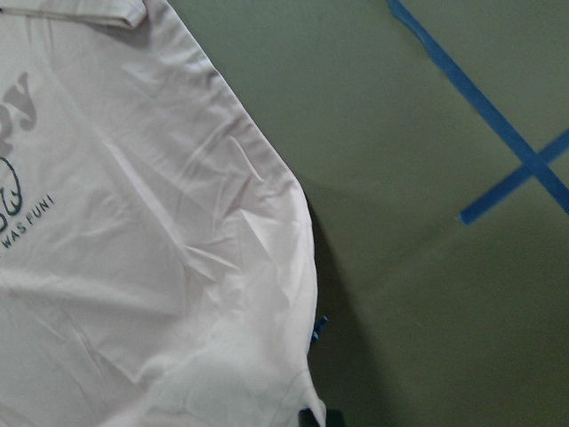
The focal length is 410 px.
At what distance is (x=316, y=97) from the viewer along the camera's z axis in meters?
0.305

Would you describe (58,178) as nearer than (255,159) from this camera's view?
No

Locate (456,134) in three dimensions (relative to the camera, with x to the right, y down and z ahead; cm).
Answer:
(11.7, -5.3, 28.2)

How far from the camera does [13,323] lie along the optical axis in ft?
1.182

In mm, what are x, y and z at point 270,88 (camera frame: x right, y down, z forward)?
(-11, -94, 313)

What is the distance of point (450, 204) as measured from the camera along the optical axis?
11.18 inches

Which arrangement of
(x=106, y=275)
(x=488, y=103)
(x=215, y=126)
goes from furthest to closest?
(x=106, y=275) > (x=215, y=126) > (x=488, y=103)

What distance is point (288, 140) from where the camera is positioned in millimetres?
310

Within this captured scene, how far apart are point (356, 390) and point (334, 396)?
0.017m

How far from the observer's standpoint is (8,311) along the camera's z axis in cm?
36.2

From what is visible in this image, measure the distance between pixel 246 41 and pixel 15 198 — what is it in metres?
0.246

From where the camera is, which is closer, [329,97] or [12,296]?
[329,97]

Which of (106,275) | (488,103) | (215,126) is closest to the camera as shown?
(488,103)

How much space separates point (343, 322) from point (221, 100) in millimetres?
192

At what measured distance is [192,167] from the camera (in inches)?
12.76

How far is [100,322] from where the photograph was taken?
338mm

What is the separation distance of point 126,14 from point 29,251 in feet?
0.719

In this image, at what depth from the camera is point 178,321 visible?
318mm

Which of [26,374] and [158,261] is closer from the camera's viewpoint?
[158,261]

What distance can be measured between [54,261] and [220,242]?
15.7 cm

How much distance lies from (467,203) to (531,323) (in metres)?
0.090

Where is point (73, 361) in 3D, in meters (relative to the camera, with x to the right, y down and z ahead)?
(-0.178, 0.125, 0.344)

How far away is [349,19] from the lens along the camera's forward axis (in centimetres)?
29.8
